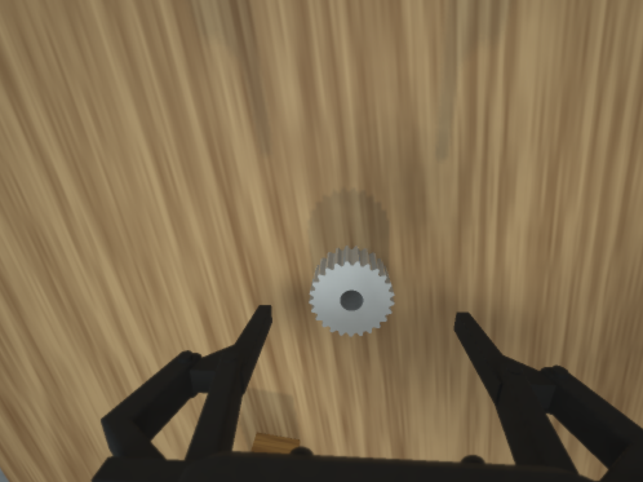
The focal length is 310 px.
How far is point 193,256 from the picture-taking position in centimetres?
19.3

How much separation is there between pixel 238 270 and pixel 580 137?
20.0 cm

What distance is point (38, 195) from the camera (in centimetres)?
18.8

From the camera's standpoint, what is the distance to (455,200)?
0.17 metres

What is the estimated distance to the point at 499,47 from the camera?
145 mm

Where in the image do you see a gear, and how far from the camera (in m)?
(351,304), 0.176 m

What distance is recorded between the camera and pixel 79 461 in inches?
10.26

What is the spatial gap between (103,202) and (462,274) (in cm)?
21.4

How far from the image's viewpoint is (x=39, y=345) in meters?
0.22

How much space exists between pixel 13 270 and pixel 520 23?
12.46 inches

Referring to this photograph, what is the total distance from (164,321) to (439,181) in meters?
0.19

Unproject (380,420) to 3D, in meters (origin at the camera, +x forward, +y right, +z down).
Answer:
(0.224, 0.043, 0.130)

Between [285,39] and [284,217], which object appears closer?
[285,39]

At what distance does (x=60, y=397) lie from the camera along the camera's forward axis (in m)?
0.24

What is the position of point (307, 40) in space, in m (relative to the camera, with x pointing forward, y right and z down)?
(0.151, -0.006, -0.096)

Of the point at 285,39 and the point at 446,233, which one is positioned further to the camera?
the point at 446,233

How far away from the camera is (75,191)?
0.18 meters
